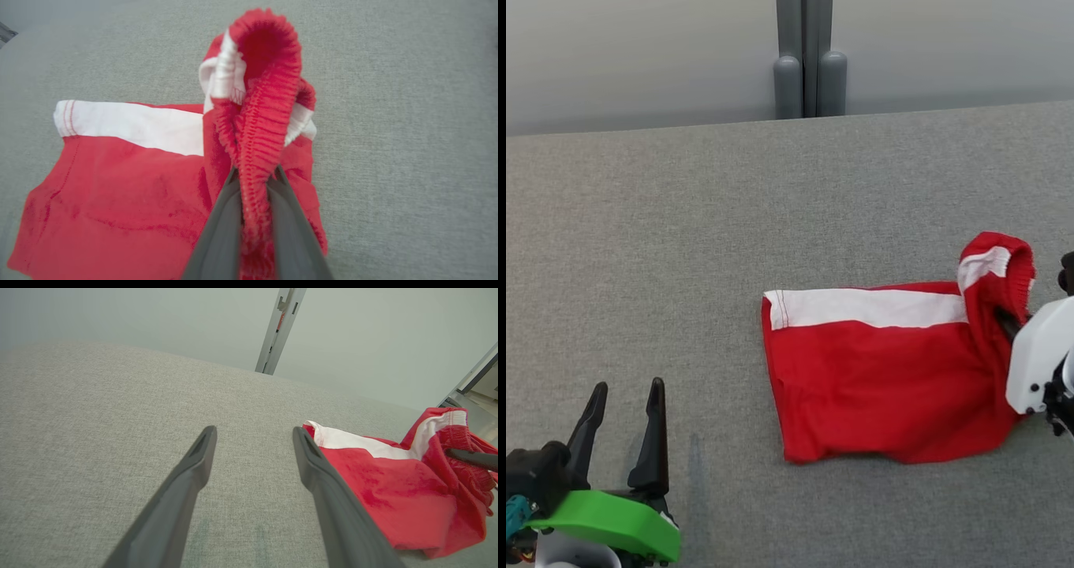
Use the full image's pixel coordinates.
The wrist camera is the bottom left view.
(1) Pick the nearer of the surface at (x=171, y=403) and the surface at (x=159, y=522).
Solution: The surface at (x=159, y=522).
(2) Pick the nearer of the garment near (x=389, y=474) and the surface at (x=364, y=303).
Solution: The garment near (x=389, y=474).
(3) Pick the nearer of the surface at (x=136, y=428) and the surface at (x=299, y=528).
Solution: The surface at (x=299, y=528).
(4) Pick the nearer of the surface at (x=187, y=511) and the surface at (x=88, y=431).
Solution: The surface at (x=187, y=511).
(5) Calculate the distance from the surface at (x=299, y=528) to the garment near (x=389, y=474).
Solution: 14.2 cm.
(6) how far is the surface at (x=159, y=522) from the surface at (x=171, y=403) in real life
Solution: 21.0 cm.
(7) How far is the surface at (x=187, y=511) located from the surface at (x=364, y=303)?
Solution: 81.7 cm.
